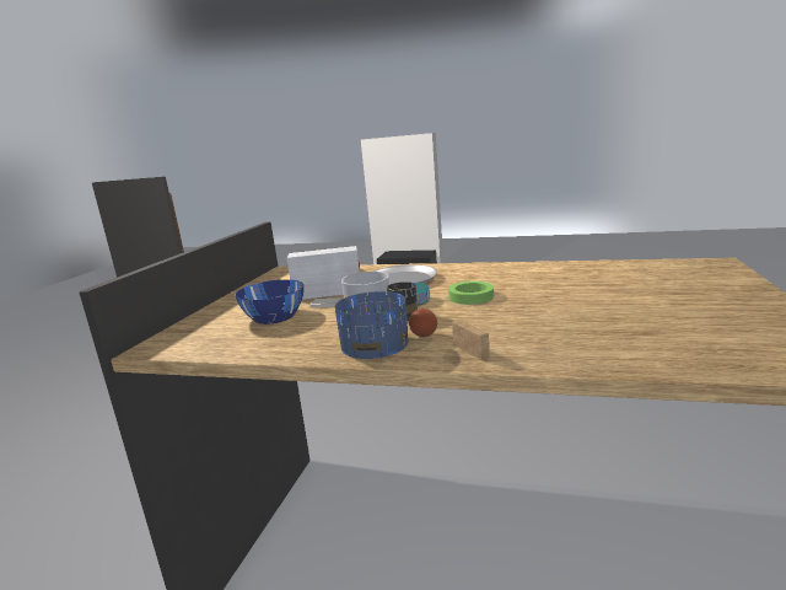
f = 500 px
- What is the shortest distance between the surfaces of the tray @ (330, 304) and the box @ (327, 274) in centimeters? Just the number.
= 3
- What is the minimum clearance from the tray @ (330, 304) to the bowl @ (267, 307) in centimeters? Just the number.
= 3
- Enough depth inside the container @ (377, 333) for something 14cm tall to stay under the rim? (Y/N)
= N.
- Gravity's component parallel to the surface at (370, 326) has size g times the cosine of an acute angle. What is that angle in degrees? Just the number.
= 1
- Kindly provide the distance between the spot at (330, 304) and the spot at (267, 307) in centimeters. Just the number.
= 17
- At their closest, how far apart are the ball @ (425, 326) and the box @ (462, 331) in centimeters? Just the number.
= 5
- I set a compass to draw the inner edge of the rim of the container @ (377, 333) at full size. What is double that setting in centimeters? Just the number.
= 13
